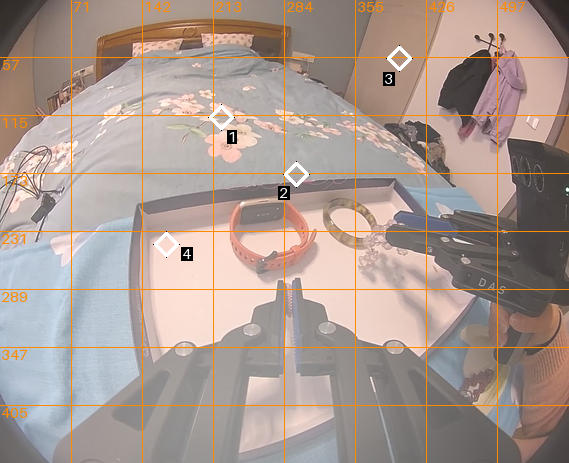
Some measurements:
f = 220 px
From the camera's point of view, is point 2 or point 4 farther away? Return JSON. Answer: {"answer": "point 2"}
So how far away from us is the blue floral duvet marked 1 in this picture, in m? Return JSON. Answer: {"answer_m": 0.458}
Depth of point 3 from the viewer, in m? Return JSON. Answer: {"answer_m": 1.358}
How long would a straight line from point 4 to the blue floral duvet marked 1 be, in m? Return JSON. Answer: {"answer_m": 0.409}
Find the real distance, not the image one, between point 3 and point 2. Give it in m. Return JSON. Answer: {"answer_m": 2.042}
